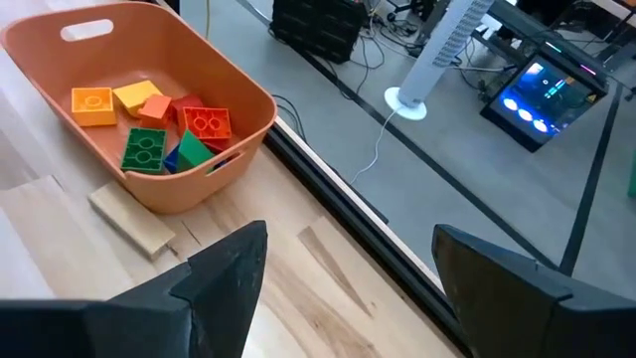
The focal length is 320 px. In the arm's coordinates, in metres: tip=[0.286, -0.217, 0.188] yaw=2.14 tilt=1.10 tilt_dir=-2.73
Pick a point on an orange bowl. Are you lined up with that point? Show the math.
Orange bowl: pixel (149, 118)
Spot straight below the gripper: below the picture
Error right in the picture ~ -0.137 m
Error up in the picture ~ 0.186 m
Picture right, in the arm's axes = (cos(yaw), sin(yaw)) = (cos(2.14), sin(2.14)) = (-0.539, 0.842)
Picture up, in the arm's axes = (-sin(yaw), cos(yaw)) = (-0.842, -0.539)
Move = error right * picture right + error up * picture up = -0.137 * (-0.539, 0.842) + 0.186 * (-0.842, -0.539) = (-0.083, -0.216) m
New position = tip + move = (0.286, -0.217) + (-0.083, -0.216) = (0.203, -0.433) m
Length of the move = sqrt((-0.083)**2 + (-0.216)**2) = 0.231 m
Lined up (within 0.02 m)? 0.231 >= 0.02, so no
